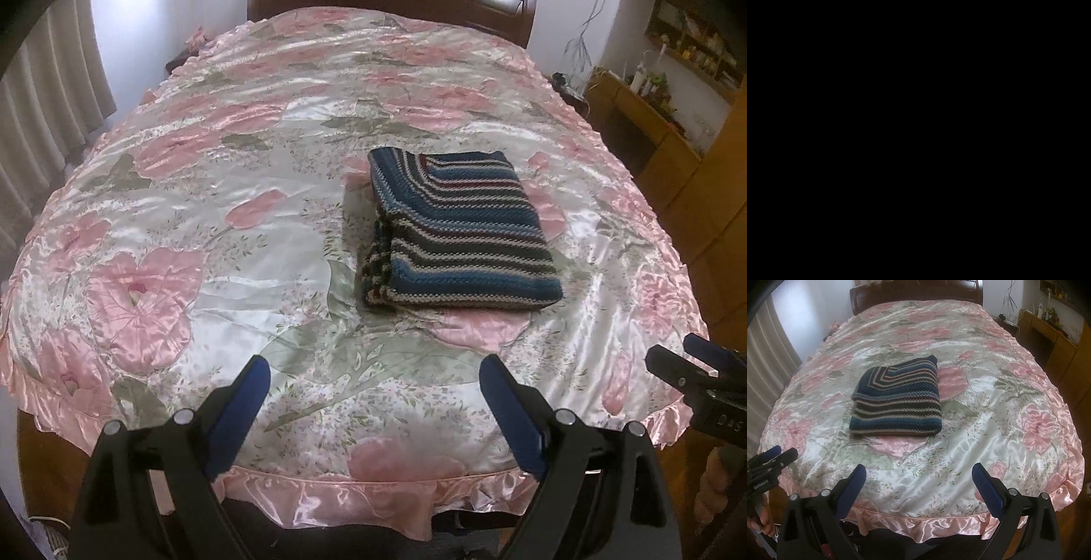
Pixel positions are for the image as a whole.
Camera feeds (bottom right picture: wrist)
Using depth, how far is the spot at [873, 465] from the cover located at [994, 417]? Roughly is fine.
around 351 mm
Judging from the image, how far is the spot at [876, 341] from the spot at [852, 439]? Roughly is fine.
around 701 mm
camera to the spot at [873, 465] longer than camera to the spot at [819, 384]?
no
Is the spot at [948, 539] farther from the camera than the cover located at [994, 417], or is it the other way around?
the cover located at [994, 417]
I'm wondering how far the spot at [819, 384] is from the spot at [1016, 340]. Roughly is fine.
around 1292 mm
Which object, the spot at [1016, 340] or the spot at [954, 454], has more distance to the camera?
the spot at [1016, 340]
